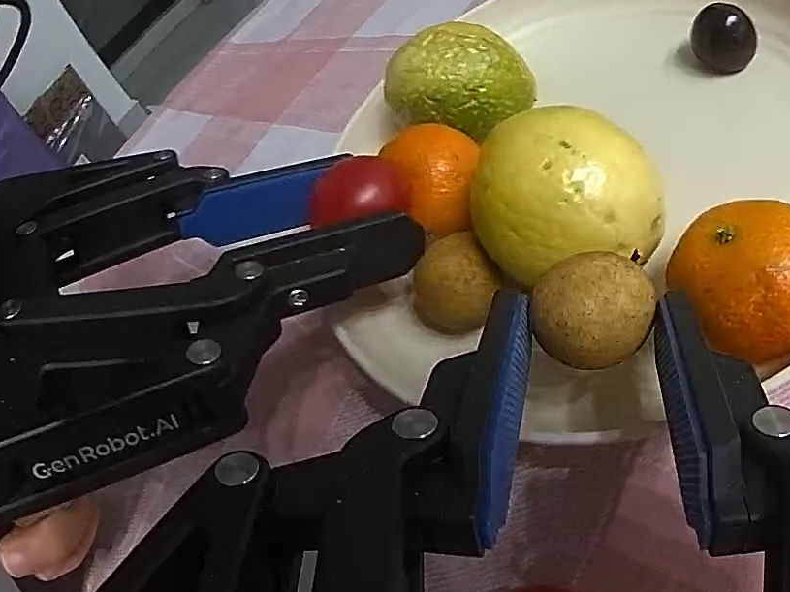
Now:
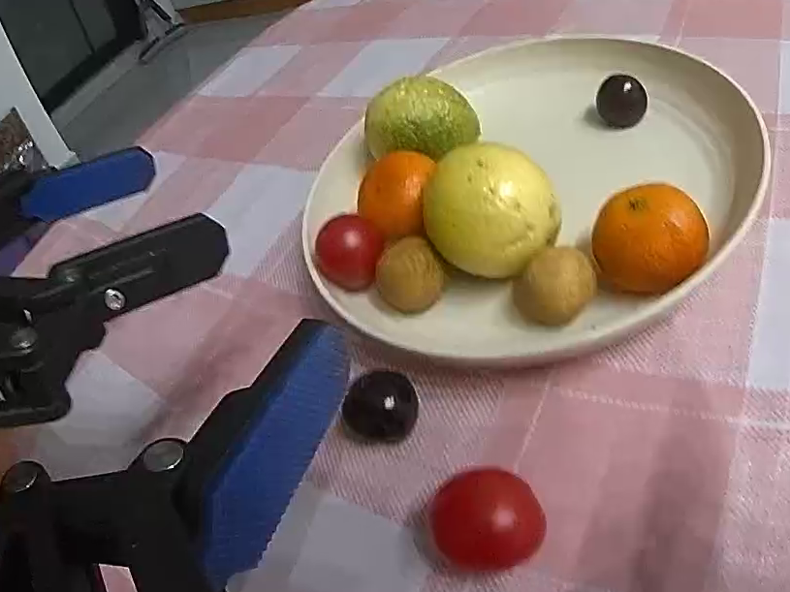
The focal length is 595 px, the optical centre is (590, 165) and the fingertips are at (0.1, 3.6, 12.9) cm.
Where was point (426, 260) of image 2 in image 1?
[470, 267]
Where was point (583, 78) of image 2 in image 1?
[673, 9]
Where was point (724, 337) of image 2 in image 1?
out of view
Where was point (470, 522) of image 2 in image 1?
out of view
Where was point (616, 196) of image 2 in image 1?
[706, 218]
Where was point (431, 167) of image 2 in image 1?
[470, 149]
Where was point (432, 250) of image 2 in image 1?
[481, 254]
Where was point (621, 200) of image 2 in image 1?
[711, 227]
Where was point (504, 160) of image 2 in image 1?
[584, 134]
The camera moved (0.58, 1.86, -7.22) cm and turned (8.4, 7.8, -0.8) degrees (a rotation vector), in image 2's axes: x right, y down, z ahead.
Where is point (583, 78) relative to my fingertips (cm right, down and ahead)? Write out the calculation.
Same point in image 1: (673, 9)
Lens distortion: too large to triangulate
Depth ≈ 35.3 cm
Right of the camera = (x - centre x) * depth / focal length = (583 - 590) * 35.3 / 595 = -0.4 cm
Down from the camera = (y - centre y) * depth / focal length = (78 - 165) * 35.3 / 595 = -5.2 cm
Offset = (right, down, depth) - fingertips = (-0.4, -5.2, 35.3) - (0.1, 3.6, 12.9) = (-0.5, -8.8, 22.4) cm
Between the fingers? no
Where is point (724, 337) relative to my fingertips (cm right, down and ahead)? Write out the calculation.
Same point in image 1: out of view, so can't triangulate
Depth ≈ 21.6 cm
Right of the camera ≈ 5.1 cm
Down from the camera ≈ 6.6 cm
Offset = (right, down, depth) - fingertips = (5.1, 6.6, 21.6) - (0.1, 3.6, 12.9) = (5.0, 3.0, 8.7) cm
Between the fingers? no
